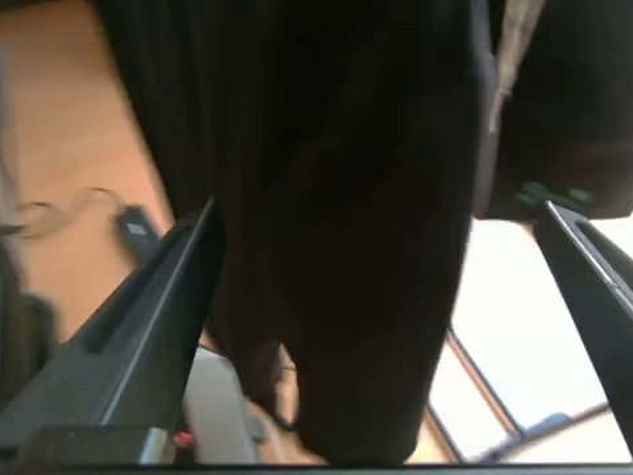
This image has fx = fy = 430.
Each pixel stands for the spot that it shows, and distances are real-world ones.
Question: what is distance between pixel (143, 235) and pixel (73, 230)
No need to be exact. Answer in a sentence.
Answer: The actual distance between pixel (143, 235) and pixel (73, 230) is close to 27 cm.

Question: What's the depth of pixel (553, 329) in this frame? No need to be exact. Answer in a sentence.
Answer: Measured from the camera, pixel (553, 329) is 108 cm away.

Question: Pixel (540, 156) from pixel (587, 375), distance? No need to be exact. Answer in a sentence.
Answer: The estimated distance from pixel (587, 375) to pixel (540, 156) is 78 cm.

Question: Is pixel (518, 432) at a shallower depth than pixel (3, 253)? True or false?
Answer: False.

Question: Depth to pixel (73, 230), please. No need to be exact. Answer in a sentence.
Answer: The range from the camera to pixel (73, 230) is 143 cm.

